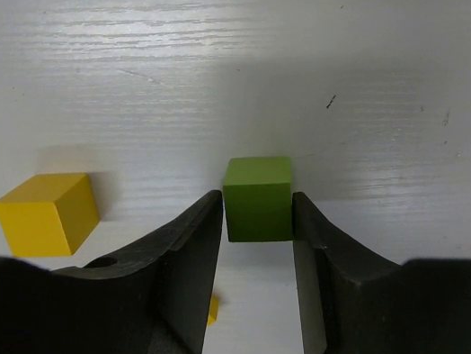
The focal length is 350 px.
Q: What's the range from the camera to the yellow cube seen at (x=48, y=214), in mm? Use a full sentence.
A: Looking through the camera, the yellow cube seen at (x=48, y=214) is about 132 millimetres away.
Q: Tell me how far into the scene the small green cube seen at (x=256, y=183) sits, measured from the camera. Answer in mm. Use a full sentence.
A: The small green cube seen at (x=256, y=183) is at a depth of 126 millimetres.
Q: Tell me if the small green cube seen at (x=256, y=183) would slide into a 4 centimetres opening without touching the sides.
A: yes
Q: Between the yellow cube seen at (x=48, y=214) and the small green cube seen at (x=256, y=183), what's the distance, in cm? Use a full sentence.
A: The actual distance between the yellow cube seen at (x=48, y=214) and the small green cube seen at (x=256, y=183) is close to 8.0 centimetres.
